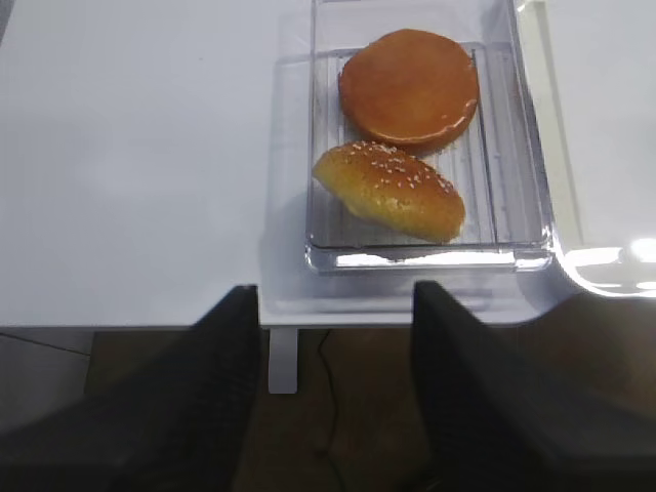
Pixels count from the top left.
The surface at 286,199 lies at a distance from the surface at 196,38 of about 0.171m.
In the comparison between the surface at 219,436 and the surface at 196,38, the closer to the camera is the surface at 219,436.
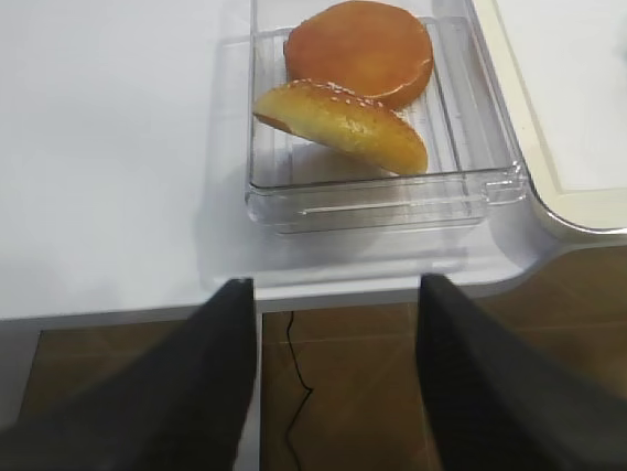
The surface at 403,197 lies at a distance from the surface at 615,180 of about 0.137m.
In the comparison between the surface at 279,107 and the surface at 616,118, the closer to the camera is the surface at 279,107.
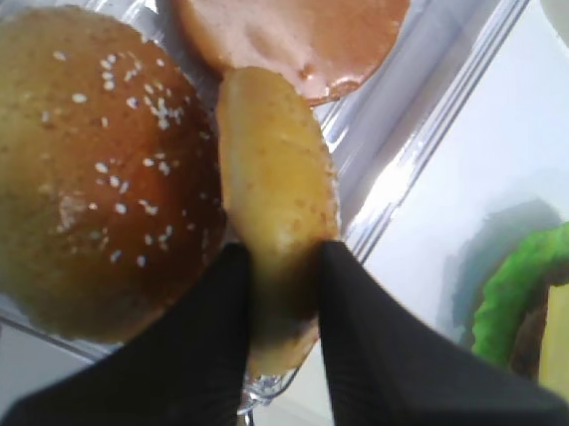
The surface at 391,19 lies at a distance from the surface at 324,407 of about 0.179m.
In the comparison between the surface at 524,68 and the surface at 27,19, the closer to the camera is the surface at 27,19.
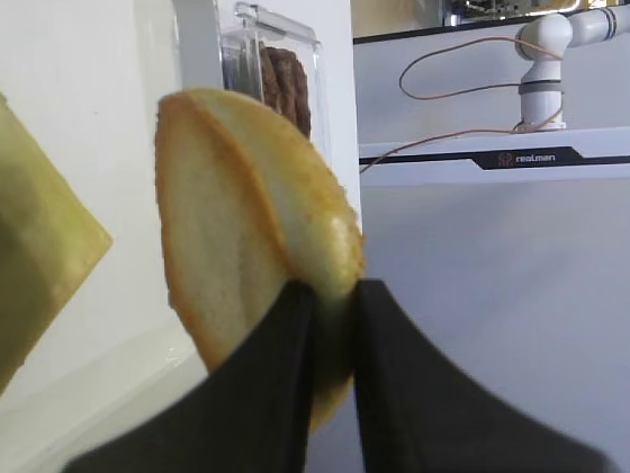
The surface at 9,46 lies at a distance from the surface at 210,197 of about 0.154m.
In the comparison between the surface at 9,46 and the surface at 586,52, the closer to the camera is the surface at 9,46.
